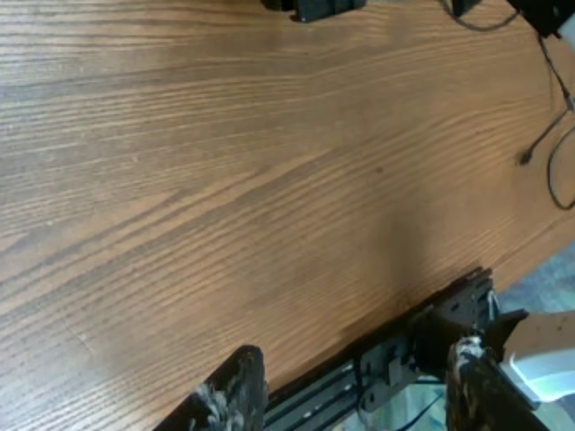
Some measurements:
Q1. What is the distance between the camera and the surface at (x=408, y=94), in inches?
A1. 22.1 inches

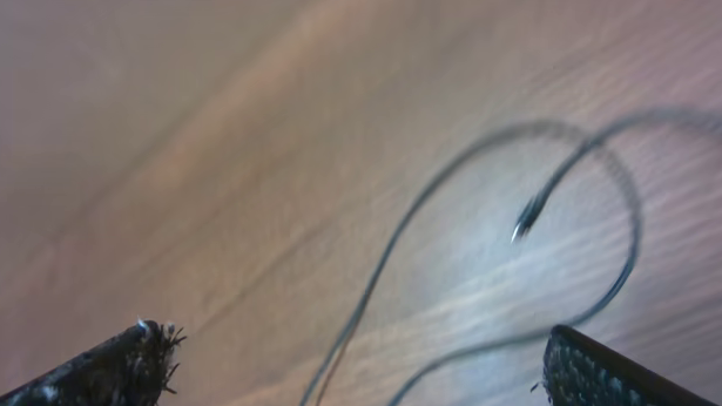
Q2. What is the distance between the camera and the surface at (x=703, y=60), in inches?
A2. 10.1 inches

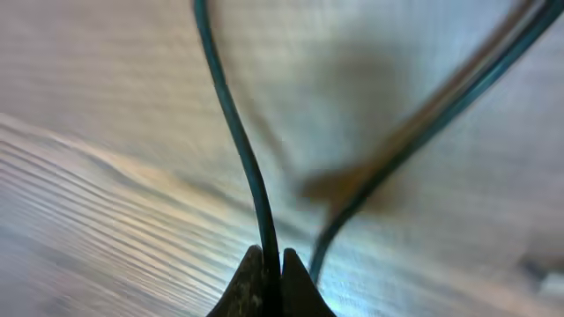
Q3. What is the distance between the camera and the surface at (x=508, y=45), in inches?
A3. 3.5 inches

